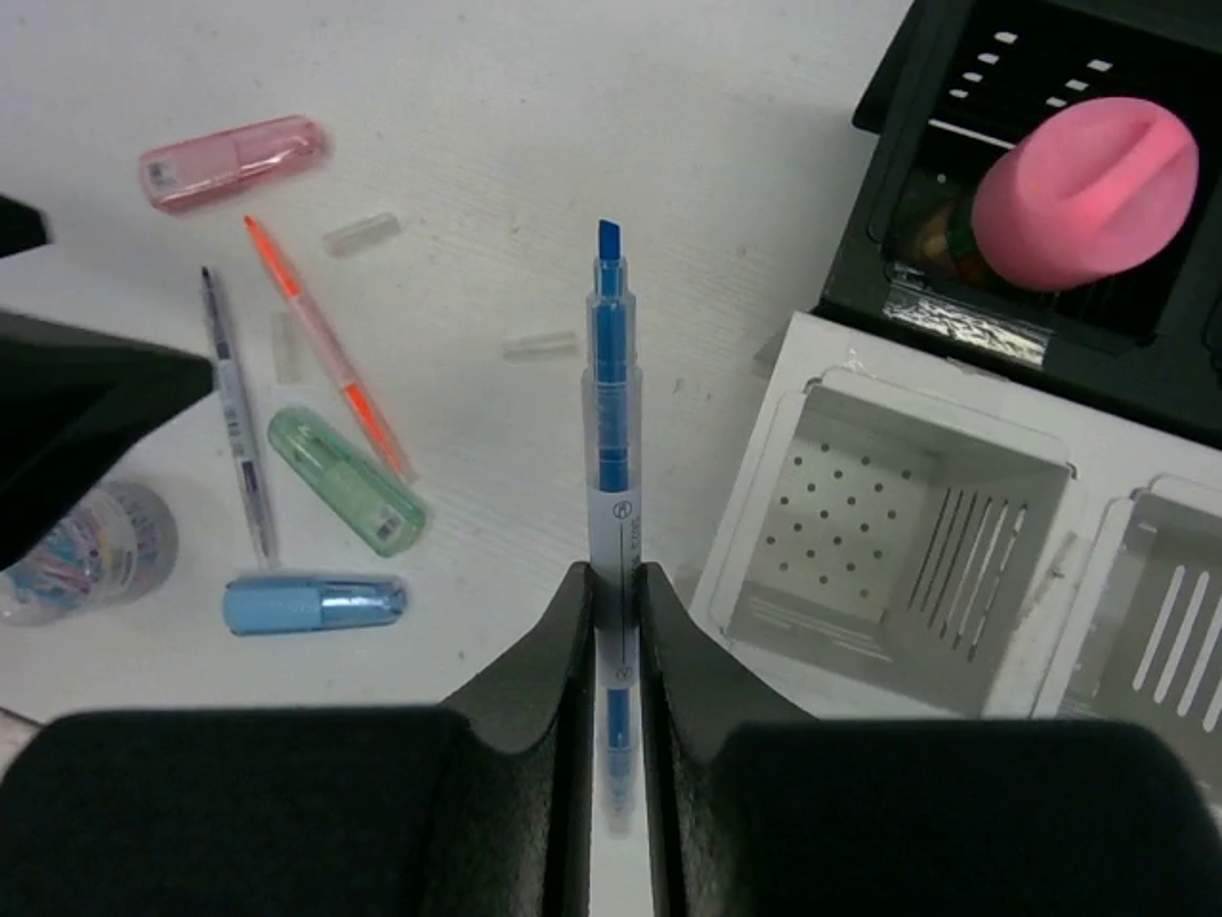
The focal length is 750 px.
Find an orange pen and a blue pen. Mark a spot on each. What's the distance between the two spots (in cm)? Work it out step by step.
Orange pen: at (319, 333), depth ≈ 34.2 cm
Blue pen: at (613, 373), depth ≈ 12.1 cm
Difference in the image plane ≈ 14.6 cm
Depth difference = 34.2 - 12.1 = 22.1 cm
Total distance = √(difference in the image plane² + depth difference²) = √(14.6² + 22.1²) = 26.5 cm
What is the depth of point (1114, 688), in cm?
29.5
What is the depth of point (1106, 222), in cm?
17.3
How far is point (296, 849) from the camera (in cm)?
3.0
